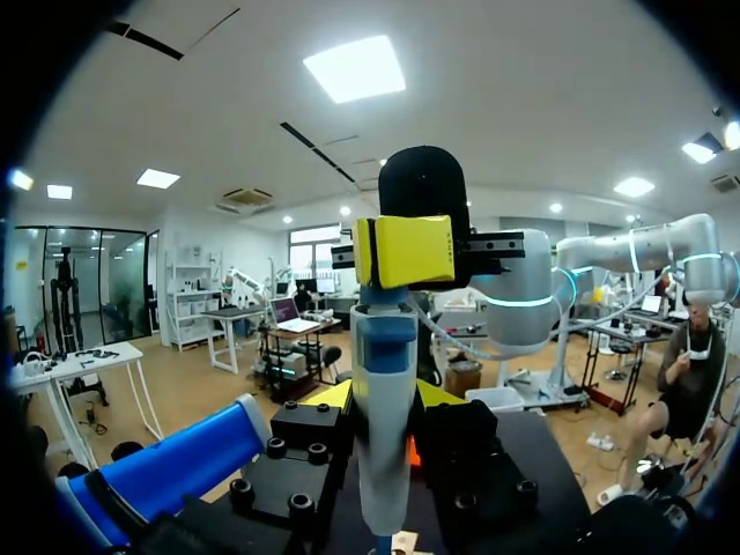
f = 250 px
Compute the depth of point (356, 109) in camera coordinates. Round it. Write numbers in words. One hundred seventy centimetres
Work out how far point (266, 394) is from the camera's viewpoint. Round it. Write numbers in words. Two hundred fourteen centimetres
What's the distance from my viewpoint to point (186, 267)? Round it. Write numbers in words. Three hundred twenty-seven centimetres
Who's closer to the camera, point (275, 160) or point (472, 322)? Point (472, 322)
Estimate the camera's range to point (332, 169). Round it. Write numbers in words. Two hundred ninety-four centimetres
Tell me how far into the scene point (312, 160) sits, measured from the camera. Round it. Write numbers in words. Two hundred sixty-two centimetres
